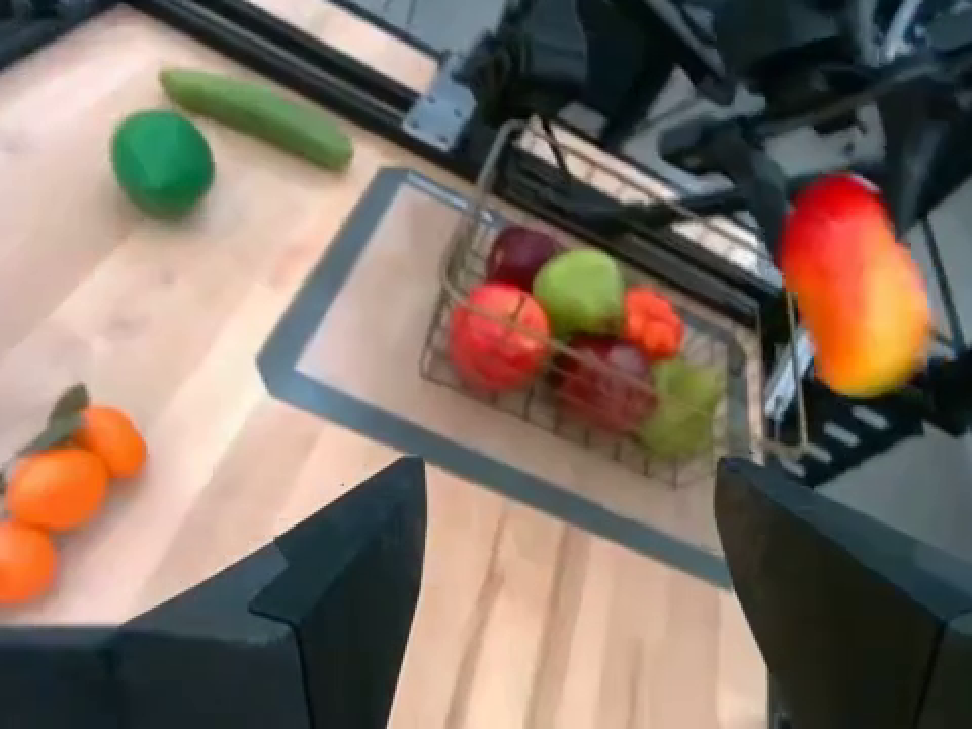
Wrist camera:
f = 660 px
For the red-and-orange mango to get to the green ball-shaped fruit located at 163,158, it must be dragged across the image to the left.
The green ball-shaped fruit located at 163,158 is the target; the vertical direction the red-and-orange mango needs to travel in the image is up.
